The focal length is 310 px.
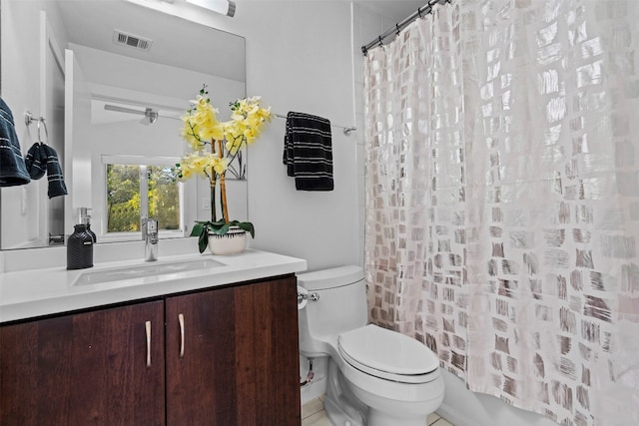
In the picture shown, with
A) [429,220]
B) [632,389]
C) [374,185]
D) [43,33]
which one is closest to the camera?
[632,389]

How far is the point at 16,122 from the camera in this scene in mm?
1024

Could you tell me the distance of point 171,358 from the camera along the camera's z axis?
0.87 m

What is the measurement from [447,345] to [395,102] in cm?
134

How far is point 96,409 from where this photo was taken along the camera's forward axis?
762mm

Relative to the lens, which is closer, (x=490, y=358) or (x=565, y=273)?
(x=565, y=273)

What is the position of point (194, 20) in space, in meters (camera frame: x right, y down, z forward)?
(-0.60, -0.92, 1.49)

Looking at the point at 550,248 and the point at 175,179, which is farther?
the point at 175,179

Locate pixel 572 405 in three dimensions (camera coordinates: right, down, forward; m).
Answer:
(0.89, 0.68, 1.11)

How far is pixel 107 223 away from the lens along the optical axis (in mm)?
1267

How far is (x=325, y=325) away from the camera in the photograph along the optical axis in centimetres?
157

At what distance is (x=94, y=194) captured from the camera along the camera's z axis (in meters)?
1.25

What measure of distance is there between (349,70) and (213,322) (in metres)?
1.73

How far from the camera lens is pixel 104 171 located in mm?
1276

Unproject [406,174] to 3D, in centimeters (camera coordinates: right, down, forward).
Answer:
(48, -22, 173)

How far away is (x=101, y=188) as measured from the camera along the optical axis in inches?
49.8

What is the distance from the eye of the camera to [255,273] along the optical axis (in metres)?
1.02

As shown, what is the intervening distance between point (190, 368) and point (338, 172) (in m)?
1.37

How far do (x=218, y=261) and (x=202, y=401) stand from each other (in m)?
0.47

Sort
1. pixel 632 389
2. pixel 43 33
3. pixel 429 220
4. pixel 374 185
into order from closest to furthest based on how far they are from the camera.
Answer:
pixel 632 389, pixel 43 33, pixel 429 220, pixel 374 185

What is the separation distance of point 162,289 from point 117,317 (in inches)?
4.7

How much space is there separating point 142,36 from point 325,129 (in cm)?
96

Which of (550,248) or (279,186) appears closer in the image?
(550,248)
